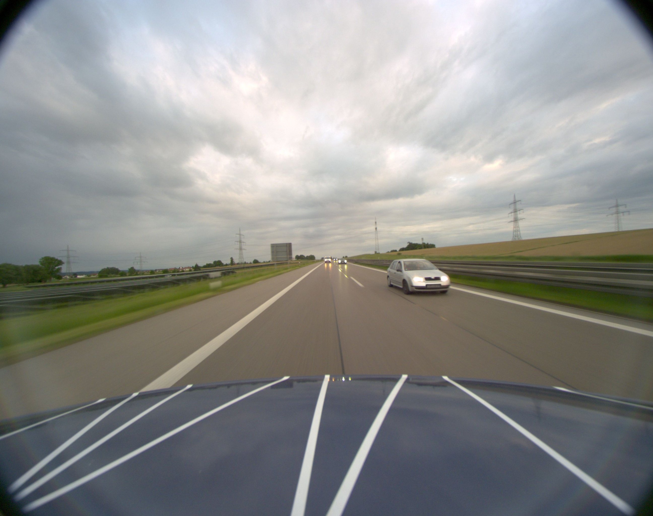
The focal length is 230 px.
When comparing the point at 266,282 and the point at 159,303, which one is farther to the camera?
the point at 266,282

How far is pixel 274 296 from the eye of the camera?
1026cm

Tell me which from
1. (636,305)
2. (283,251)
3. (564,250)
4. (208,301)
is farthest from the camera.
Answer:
(564,250)

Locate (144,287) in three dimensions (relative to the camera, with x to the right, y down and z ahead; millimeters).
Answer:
(-52746, 7588, 65950)

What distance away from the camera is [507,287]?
32.4ft

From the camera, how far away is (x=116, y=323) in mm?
6478

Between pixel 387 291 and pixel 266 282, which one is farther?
pixel 266 282

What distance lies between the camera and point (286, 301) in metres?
9.16

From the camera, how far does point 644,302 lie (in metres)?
5.40

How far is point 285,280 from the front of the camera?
17816mm

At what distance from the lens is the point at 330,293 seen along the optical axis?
10684mm

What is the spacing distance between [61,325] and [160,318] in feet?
7.05

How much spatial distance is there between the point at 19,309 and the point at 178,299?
5383 centimetres

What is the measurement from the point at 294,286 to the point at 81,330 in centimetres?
896

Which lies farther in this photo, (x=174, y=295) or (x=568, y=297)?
(x=174, y=295)

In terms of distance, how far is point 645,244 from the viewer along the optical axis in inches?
1848

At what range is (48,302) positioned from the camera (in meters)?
47.8

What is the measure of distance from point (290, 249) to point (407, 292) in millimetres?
34565

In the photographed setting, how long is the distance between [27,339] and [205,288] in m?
7.93

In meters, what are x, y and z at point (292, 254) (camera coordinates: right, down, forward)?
(-6.75, -1.22, 43.31)

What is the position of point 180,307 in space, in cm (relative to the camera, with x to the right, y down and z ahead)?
(-545, 172, 846)

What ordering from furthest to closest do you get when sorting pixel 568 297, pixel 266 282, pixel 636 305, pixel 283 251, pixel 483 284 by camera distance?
1. pixel 283 251
2. pixel 266 282
3. pixel 483 284
4. pixel 568 297
5. pixel 636 305

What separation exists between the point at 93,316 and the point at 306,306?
6559mm
